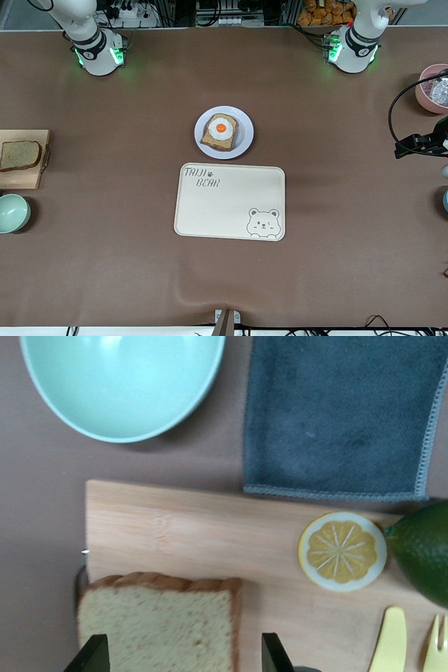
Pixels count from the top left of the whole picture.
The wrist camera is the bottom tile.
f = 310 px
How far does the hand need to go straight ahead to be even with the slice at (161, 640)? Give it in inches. 3.4 inches
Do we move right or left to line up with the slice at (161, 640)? left
